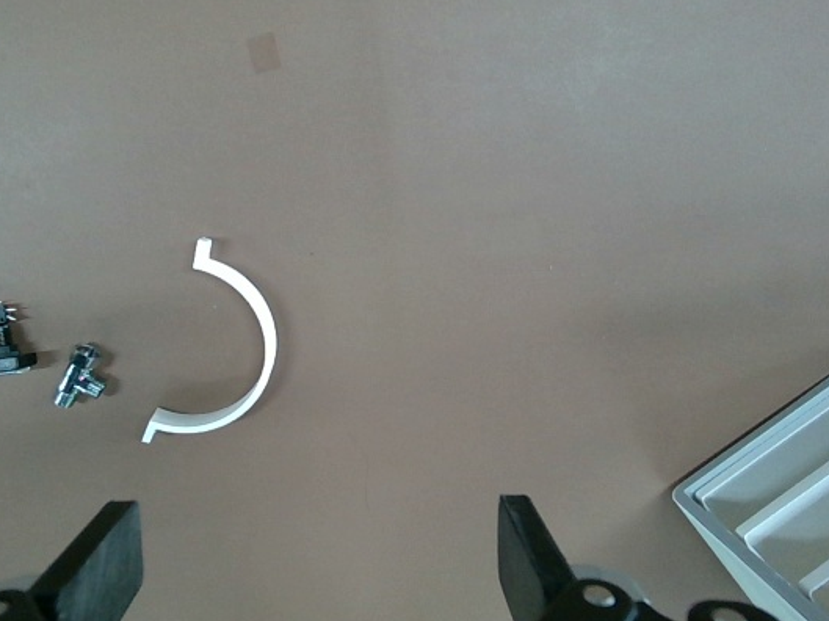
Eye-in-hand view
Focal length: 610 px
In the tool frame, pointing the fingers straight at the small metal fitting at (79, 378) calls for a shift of 24.2 centimetres to the left and 5.7 centimetres down.
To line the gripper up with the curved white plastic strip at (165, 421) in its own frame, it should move 16.8 centimetres to the left and 9.7 centimetres down.
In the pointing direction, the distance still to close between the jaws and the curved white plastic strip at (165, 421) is 37.9 centimetres.
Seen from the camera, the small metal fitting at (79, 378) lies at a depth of 54.1 centimetres.
